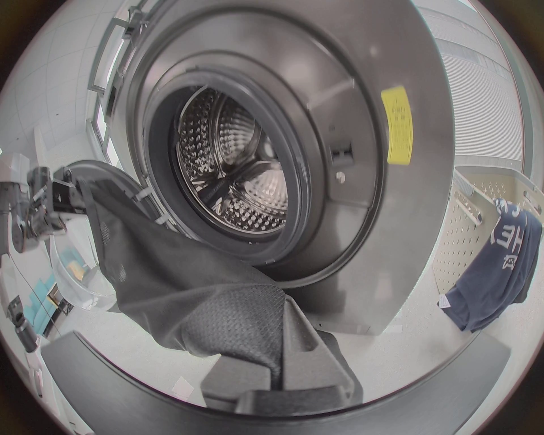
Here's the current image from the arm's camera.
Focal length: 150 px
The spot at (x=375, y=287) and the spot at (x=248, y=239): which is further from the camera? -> spot at (x=248, y=239)
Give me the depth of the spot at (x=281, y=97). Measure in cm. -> 9.8
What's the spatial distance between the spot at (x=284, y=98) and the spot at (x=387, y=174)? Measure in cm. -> 10.1
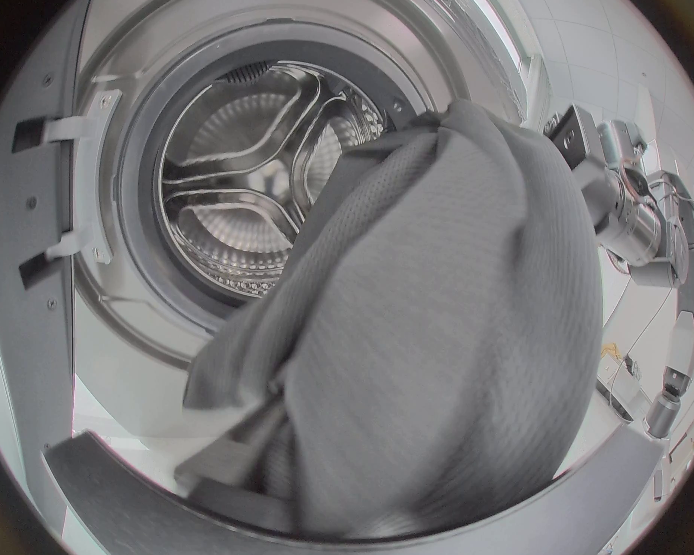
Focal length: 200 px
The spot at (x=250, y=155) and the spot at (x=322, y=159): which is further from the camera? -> spot at (x=322, y=159)
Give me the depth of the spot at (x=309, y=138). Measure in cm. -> 37.2
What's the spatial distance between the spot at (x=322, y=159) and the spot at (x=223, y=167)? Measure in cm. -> 21.7
